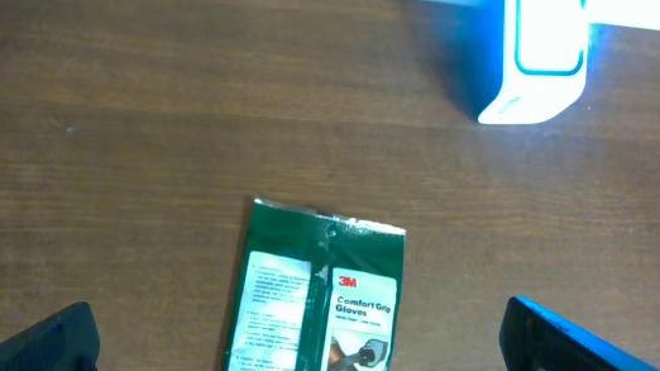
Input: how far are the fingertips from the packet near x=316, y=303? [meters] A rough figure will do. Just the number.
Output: 0.25
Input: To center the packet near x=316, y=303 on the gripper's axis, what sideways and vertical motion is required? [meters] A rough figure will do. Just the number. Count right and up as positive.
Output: 0.01, -0.17
